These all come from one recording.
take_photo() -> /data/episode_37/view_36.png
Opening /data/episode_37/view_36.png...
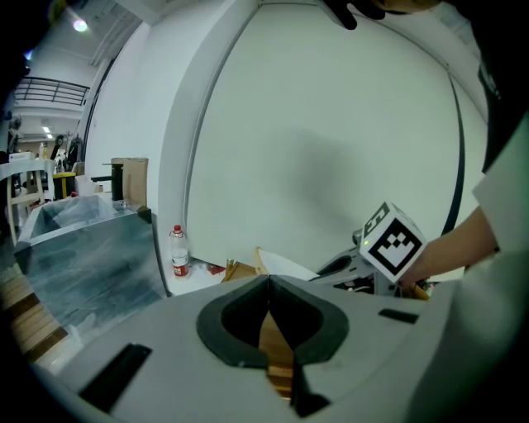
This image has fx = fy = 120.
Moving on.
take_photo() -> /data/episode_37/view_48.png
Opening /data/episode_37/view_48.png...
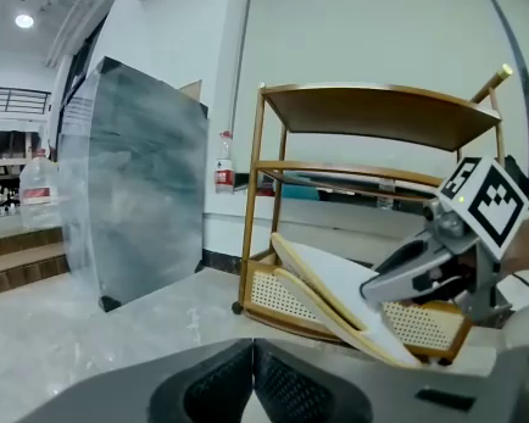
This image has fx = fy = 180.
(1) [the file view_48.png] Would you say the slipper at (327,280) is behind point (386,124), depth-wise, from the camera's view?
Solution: No
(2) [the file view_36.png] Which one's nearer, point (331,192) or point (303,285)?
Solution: Point (303,285)
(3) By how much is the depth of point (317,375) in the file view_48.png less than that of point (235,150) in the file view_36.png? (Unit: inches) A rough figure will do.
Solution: 18 inches
